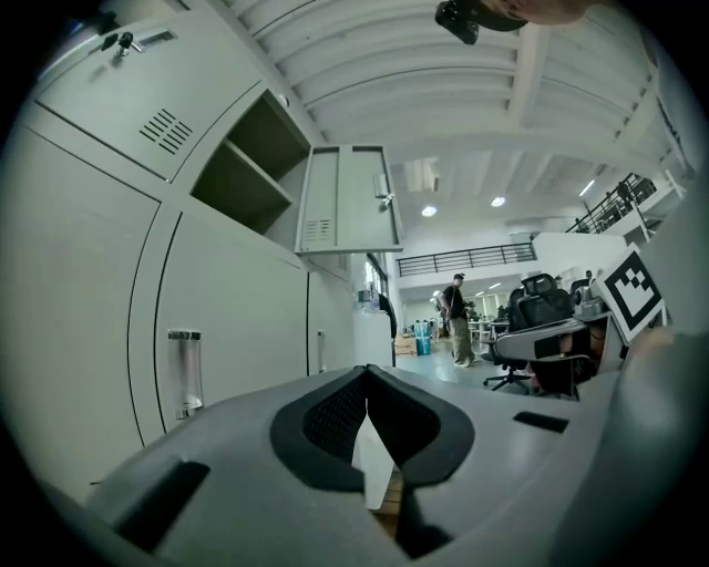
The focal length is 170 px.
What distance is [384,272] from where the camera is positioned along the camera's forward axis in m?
5.312

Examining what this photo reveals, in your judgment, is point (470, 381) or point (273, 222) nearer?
point (273, 222)

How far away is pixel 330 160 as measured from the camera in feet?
1.563

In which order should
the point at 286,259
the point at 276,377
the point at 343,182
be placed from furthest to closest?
the point at 343,182, the point at 286,259, the point at 276,377

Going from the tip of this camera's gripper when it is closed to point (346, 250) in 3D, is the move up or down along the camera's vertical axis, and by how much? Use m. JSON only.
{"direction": "up", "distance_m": 0.130}

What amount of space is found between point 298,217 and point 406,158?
144.7 cm

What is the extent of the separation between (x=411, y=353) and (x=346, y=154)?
4323 millimetres

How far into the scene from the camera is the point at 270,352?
10.51 inches

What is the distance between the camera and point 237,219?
49.1cm

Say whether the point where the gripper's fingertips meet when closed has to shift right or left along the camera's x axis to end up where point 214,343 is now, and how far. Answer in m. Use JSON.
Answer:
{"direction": "left", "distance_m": 0.202}

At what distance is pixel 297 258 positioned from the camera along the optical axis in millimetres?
377

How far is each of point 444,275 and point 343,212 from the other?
593.3cm

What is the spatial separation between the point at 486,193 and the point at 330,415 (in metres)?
6.198

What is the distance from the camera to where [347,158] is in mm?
471

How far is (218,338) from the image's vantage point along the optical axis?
184 millimetres

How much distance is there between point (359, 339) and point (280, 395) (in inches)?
24.97

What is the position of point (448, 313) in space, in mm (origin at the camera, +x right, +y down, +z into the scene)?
(1614, 553, 2822)

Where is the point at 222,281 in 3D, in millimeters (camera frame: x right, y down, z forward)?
(-197, -3, 202)

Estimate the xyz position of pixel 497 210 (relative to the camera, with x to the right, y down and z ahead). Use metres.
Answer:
(4.821, -2.537, 4.586)

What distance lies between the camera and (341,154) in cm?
47.6

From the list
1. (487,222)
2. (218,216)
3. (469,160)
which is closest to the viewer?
(218,216)

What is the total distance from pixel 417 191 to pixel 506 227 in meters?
4.123

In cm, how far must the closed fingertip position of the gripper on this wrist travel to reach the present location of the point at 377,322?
74.5

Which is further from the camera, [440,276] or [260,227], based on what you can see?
[440,276]

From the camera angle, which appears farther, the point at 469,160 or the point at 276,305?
the point at 469,160

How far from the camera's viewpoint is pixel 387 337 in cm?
100.1

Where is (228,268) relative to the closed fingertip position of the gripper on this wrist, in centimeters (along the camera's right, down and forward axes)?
(-20.4, -7.6, 10.5)
